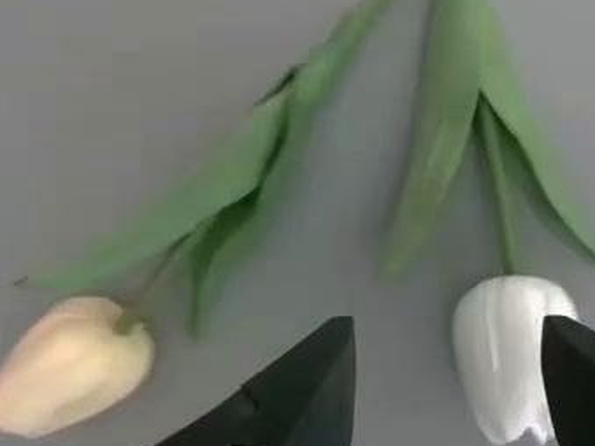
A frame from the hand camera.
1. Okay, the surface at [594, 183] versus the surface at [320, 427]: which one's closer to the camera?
the surface at [320, 427]
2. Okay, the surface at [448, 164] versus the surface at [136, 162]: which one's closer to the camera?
the surface at [448, 164]
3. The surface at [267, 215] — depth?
16.4 cm
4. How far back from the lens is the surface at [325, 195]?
16.2 cm
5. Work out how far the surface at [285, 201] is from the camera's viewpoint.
16.4 cm
